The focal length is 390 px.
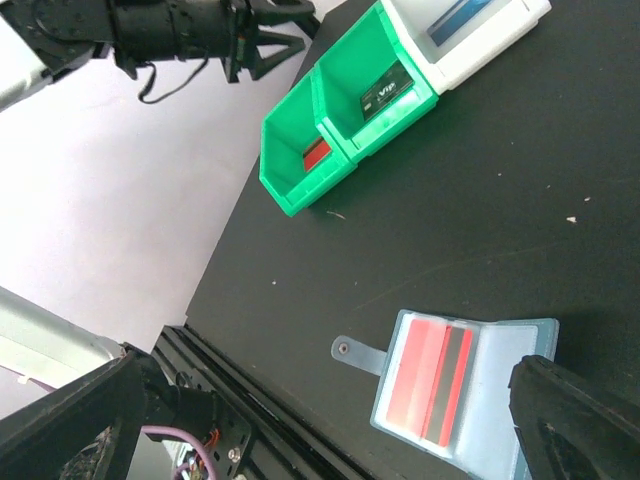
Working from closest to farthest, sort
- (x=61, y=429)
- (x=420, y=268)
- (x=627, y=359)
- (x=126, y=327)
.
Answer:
(x=61, y=429), (x=627, y=359), (x=420, y=268), (x=126, y=327)

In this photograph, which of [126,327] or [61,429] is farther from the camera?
[126,327]

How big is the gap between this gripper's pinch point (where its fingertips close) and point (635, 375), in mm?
226

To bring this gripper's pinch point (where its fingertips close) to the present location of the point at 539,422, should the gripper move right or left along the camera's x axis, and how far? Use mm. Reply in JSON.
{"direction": "right", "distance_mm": 45}

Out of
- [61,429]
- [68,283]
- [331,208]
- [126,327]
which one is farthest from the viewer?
[126,327]

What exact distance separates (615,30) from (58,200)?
29.89 inches

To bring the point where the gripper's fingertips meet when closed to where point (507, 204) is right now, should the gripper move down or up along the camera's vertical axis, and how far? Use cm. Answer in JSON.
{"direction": "up", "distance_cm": 6.4}

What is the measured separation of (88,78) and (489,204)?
0.67 meters

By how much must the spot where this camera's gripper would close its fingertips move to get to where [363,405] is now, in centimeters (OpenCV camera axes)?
(4.0, 11.5, 25.6)

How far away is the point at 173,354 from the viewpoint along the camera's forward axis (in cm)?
67.8

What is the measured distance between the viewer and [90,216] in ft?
2.21

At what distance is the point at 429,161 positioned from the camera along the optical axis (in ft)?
1.38

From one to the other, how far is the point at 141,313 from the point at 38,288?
0.17 metres

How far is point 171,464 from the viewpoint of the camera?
0.54 meters

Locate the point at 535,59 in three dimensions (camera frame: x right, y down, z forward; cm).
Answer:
(21.1, -17.5, 37.3)

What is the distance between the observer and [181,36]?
379 mm

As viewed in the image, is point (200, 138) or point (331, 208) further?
point (200, 138)

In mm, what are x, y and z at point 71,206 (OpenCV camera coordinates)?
(-415, -59, 658)

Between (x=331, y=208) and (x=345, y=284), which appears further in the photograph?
(x=331, y=208)

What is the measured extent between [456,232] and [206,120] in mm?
593

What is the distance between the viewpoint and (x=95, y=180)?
675mm

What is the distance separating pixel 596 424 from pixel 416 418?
0.25 metres

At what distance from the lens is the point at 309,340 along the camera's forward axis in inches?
17.38

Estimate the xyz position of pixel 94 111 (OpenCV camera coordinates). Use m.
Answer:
(-0.379, -0.222, 0.663)

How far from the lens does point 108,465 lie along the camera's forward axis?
0.264ft

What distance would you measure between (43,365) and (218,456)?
219mm

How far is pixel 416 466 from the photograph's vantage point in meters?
0.29
